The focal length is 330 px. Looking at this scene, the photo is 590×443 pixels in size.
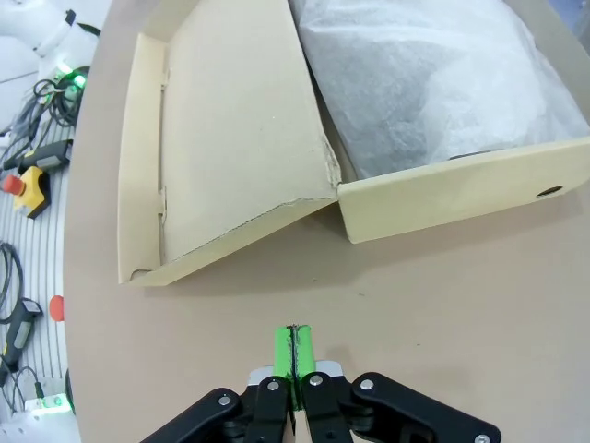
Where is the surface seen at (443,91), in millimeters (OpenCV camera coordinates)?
(84, -78, 166)

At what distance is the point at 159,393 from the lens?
27.4 cm

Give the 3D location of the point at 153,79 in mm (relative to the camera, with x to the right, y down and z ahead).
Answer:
(-176, -185, 363)

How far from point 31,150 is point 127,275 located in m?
0.614

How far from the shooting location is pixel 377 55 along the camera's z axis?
0.206m

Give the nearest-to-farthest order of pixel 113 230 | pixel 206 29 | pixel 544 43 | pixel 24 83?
pixel 544 43
pixel 206 29
pixel 113 230
pixel 24 83

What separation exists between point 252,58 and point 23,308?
1.978ft

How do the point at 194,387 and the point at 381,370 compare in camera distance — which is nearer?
the point at 381,370

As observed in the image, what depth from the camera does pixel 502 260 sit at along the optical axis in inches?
9.44

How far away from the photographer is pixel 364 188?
0.157 m

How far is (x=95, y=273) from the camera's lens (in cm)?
32.7

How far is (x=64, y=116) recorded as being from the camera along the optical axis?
1.843 feet

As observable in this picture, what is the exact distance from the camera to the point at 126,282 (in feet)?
0.878

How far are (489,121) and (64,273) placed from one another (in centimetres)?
44.4

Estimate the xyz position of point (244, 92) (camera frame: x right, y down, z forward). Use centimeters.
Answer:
(-3.8, -10.1, 23.4)

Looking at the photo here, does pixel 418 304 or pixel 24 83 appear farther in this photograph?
pixel 24 83

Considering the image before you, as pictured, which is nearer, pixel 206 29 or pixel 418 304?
pixel 418 304

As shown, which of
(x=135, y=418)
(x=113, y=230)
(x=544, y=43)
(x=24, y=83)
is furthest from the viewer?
(x=24, y=83)

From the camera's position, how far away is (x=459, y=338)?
0.233 metres

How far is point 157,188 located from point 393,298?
251 millimetres

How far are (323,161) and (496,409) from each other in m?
0.238

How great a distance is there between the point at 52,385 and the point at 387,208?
0.636 meters

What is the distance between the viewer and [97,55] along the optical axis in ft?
1.464
